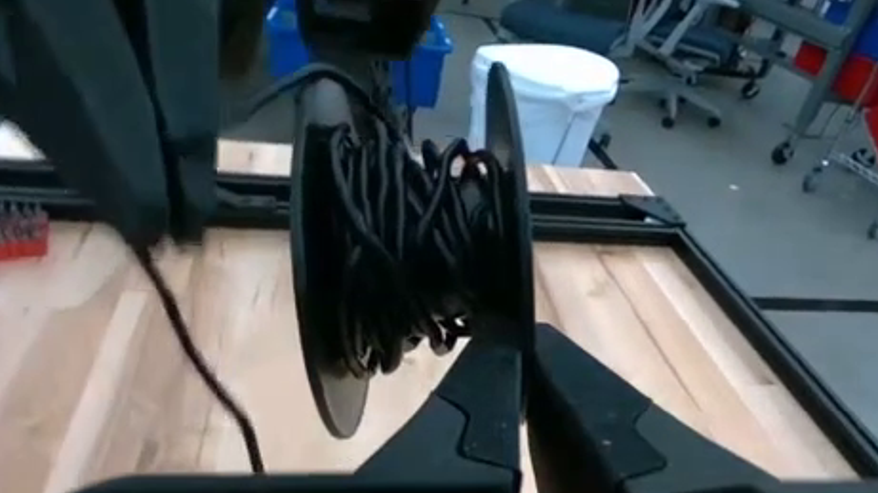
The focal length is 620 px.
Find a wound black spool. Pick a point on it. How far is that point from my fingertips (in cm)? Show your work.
Where the fingertips would meet: at (523, 343), depth ≈ 10.9 cm
Wound black spool: at (412, 254), depth ≈ 12.0 cm
Ahead = object depth - fingertip depth = 12.0 - 10.9 = 1.1 cm
Right of the fingertips ≈ -2.1 cm
Down from the fingertips ≈ -1.5 cm
Straight-line distance = √(ahead² + right² + down²) = √(1.1² + (-2.1)² + (-1.5)²) = 2.8 cm
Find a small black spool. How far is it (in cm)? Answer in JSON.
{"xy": [501, 318], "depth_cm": 10.7}
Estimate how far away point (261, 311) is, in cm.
48.4
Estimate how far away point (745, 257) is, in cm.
227.5
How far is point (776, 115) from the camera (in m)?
3.889
